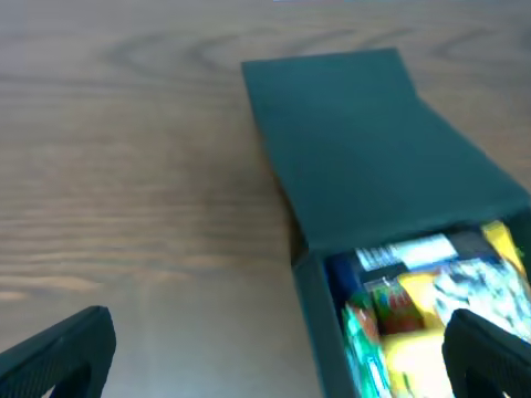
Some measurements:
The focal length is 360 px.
Align with the lid: left or right?
Answer: right
How far must I push the gripper forward so the fingertips line up with the lid, in mm?
Answer: 225 mm
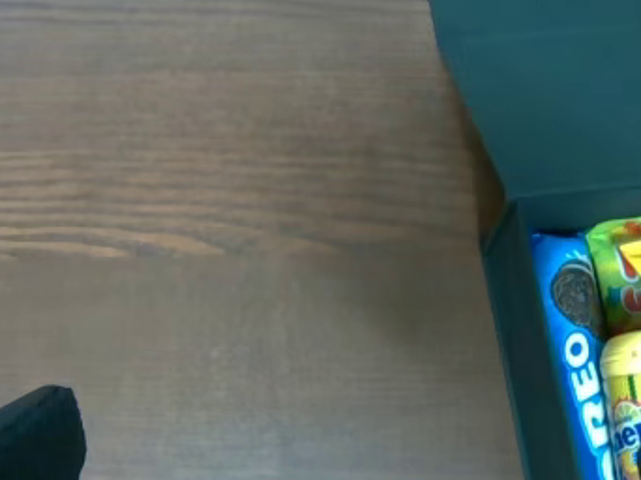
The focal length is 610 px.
Align with the box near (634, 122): left or right?
Answer: right
How far must I push the gripper forward so the fingertips line up with the box, in mm?
Answer: 281 mm
